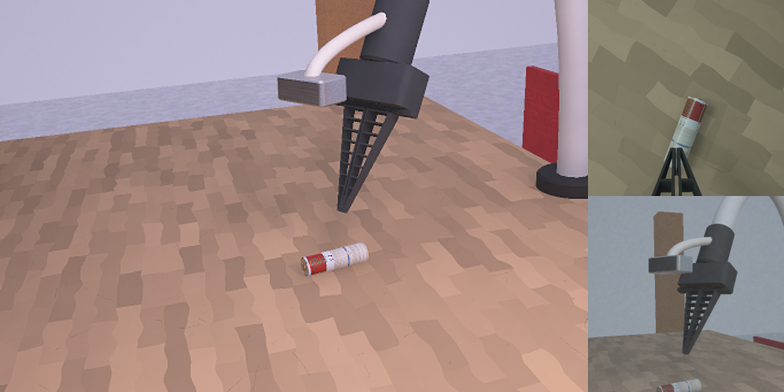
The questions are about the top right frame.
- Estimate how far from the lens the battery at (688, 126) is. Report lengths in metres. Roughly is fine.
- 0.17 m
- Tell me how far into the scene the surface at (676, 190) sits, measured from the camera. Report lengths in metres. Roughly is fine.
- 0.18 m
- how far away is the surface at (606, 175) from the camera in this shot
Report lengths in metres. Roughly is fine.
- 0.18 m
